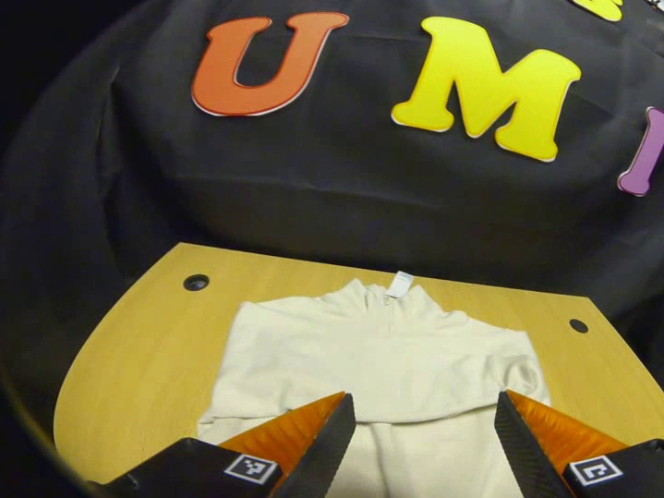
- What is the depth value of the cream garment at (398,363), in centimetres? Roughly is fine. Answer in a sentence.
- Its depth is about 38 cm.
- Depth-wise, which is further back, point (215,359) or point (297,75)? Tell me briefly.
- Probably point (297,75).
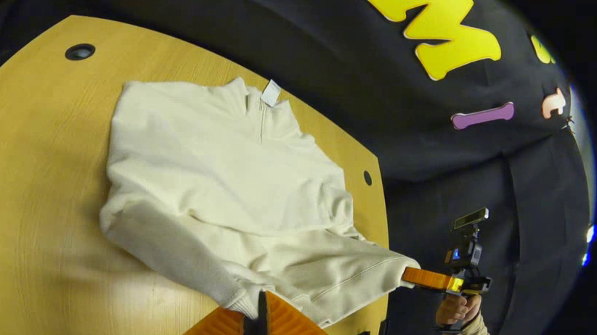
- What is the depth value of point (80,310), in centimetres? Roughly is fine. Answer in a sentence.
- Its depth is about 11 cm.
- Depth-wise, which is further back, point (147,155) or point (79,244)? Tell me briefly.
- Probably point (147,155).
